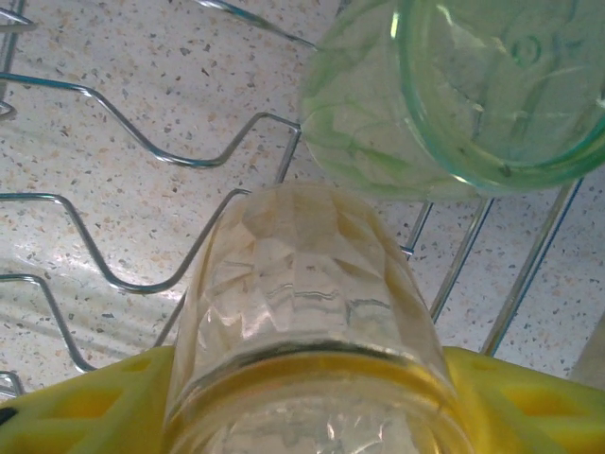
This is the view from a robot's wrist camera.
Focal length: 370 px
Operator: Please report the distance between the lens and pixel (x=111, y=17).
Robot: approximately 0.157 m
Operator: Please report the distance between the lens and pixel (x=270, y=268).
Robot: approximately 0.075 m
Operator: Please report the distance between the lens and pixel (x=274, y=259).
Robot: approximately 0.077 m
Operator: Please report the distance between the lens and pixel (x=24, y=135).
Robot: approximately 0.164 m
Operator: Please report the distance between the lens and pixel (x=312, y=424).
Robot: approximately 0.063 m
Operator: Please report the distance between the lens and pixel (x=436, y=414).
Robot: approximately 0.065 m
